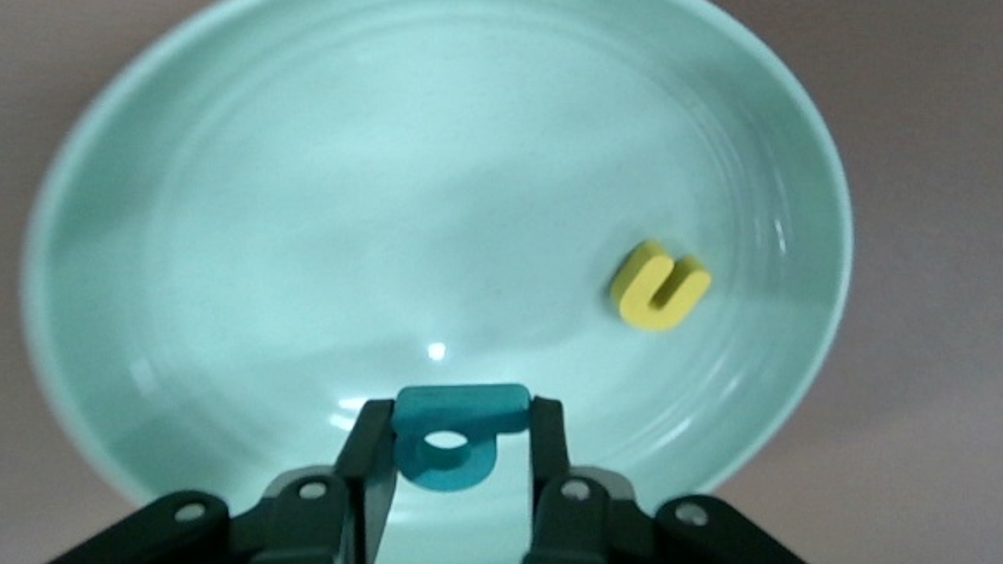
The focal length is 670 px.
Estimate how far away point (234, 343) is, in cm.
18.2
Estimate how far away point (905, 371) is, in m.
0.236
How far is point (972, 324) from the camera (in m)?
0.229
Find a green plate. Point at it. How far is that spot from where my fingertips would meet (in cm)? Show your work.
Where the fingertips would meet: at (465, 440), depth ~ 16.4 cm
Green plate: at (211, 211), depth ~ 16.1 cm
Forward = object depth - fingertip depth = 16.1 - 16.4 = -0.3 cm
Right of the fingertips ~ -6.1 cm
Down from the fingertips ~ -5.6 cm
Distance = sqrt(forward**2 + right**2 + down**2) = sqrt((-0.3)**2 + (-6.1)**2 + (-5.6)**2) = 8.3 cm
